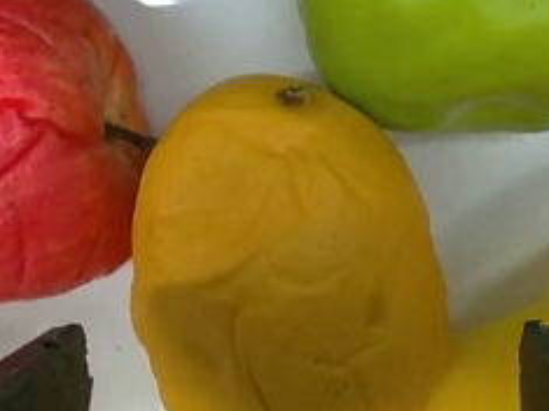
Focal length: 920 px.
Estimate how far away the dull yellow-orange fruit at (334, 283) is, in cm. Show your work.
True size ≈ 5.7 cm
Edges: (134, 283), (445, 283)
Size in the image = 445 - 134 = 311 px
Distance from the camera = focal length * true size / size in the image = 920 * 5.7 / 311 = 16.9 cm
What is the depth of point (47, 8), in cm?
17.3
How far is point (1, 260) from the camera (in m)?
0.165
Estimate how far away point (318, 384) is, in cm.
16.1
